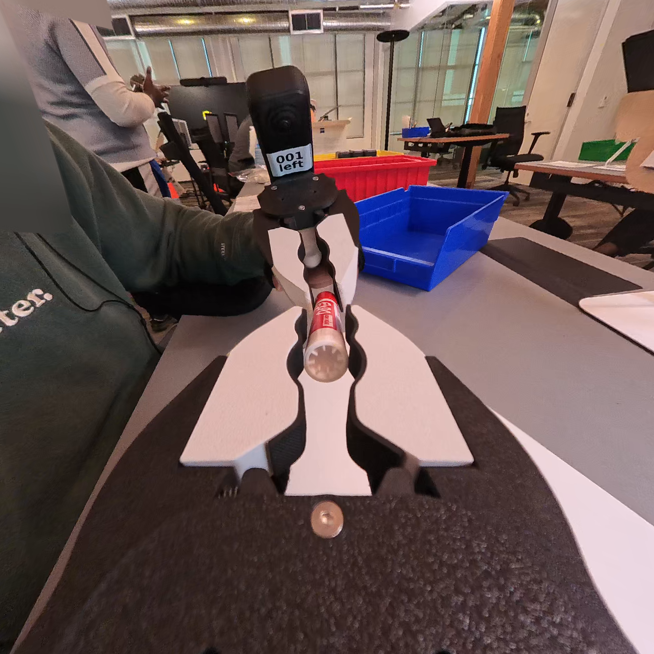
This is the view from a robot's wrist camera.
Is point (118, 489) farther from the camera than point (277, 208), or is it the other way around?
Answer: point (277, 208)
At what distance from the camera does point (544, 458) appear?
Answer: approximately 0.21 m
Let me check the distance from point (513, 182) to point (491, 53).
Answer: approximately 1.81 m
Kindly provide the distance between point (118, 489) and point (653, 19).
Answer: approximately 6.05 m
